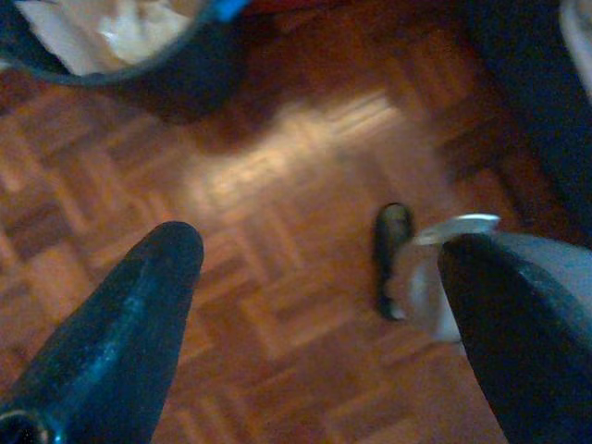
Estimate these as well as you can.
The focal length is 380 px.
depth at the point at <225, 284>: 0.634m.
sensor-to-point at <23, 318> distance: 0.652m.
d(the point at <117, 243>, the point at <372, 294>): 0.439m.
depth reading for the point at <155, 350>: 0.069m.
